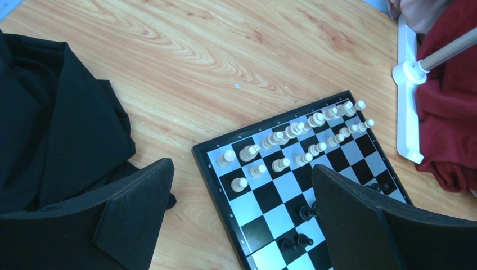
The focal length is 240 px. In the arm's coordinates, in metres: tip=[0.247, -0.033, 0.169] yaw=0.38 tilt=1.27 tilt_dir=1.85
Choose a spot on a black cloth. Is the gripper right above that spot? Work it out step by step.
Black cloth: pixel (67, 143)
Going straight down, the gripper lands at: (201, 198)
Offset right in the picture ~ -0.135 m
Offset up in the picture ~ 0.036 m
Picture right, in the arm's axes = (cos(yaw), sin(yaw)) = (cos(0.38), sin(0.38)) = (0.929, 0.371)
Picture up, in the arm's axes = (-sin(yaw), cos(yaw)) = (-0.371, 0.929)
Move = offset right * picture right + offset up * picture up = -0.135 * (0.929, 0.371) + 0.036 * (-0.371, 0.929) = (-0.139, -0.017) m
New position = tip + move = (0.247, -0.033) + (-0.139, -0.017) = (0.108, -0.050) m
Length of the move = sqrt((-0.139)**2 + (-0.017)**2) = 0.140 m
Lined up (within 0.02 m)? 0.140 >= 0.02, so no
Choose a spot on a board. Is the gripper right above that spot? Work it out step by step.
Board: pixel (262, 220)
Going straight down, the gripper lands at: (201, 198)
Offset right in the picture ~ 0.072 m
Offset up in the picture ~ -0.023 m
Picture right, in the arm's axes = (cos(yaw), sin(yaw)) = (cos(0.38), sin(0.38)) = (0.929, 0.371)
Picture up, in the arm's axes = (-sin(yaw), cos(yaw)) = (-0.371, 0.929)
Move = offset right * picture right + offset up * picture up = 0.072 * (0.929, 0.371) + (-0.023) * (-0.371, 0.929) = (0.075, 0.005) m
New position = tip + move = (0.247, -0.033) + (0.075, 0.005) = (0.322, -0.028) m
Length of the move = sqrt(0.075**2 + 0.005**2) = 0.075 m
Lined up (within 0.02 m)? 0.075 >= 0.02, so no
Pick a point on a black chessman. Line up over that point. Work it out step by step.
Black chessman: pixel (287, 244)
Going straight down, the gripper lands at: (201, 198)
Offset right in the picture ~ 0.101 m
Offset up in the picture ~ -0.049 m
Picture right, in the arm's axes = (cos(yaw), sin(yaw)) = (cos(0.38), sin(0.38)) = (0.929, 0.371)
Picture up, in the arm's axes = (-sin(yaw), cos(yaw)) = (-0.371, 0.929)
Move = offset right * picture right + offset up * picture up = 0.101 * (0.929, 0.371) + (-0.049) * (-0.371, 0.929) = (0.112, -0.008) m
New position = tip + move = (0.247, -0.033) + (0.112, -0.008) = (0.359, -0.041) m
Length of the move = sqrt(0.112**2 + (-0.008)**2) = 0.112 m
Lined up to begin with (within 0.02 m)? 0.112 >= 0.02, so no
